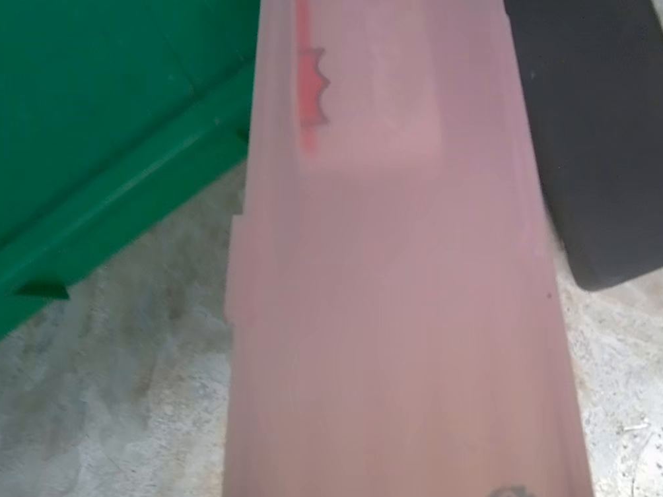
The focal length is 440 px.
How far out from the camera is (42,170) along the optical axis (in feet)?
0.941

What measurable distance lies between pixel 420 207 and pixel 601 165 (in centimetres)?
14.4

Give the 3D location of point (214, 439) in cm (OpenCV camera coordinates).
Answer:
(-6.0, 9.7, 24.8)

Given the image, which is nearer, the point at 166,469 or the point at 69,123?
the point at 166,469

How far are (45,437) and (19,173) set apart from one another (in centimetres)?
13.9

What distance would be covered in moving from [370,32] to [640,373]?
0.197 meters

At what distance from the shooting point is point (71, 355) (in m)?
0.276

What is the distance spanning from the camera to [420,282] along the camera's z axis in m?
0.090

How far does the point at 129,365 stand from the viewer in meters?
0.266

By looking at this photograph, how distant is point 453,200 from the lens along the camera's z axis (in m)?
0.097

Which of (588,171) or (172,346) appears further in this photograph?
(172,346)

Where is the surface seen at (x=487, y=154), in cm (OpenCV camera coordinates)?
(3.7, -2.1, 10.0)

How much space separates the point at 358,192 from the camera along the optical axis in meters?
0.100

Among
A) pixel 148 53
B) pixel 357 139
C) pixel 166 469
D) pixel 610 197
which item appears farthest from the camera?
pixel 148 53

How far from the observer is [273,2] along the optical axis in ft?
0.393

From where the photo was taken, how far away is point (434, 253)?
93 mm

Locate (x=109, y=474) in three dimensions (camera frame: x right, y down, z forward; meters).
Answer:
(-0.117, 0.117, 0.263)

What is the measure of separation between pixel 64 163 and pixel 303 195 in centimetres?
23.0

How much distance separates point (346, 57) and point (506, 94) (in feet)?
0.129

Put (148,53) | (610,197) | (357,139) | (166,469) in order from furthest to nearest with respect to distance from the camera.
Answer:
(148,53) > (166,469) > (610,197) > (357,139)

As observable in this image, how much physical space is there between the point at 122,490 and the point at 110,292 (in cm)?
10.1

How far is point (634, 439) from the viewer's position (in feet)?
0.625

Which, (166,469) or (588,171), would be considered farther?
(166,469)
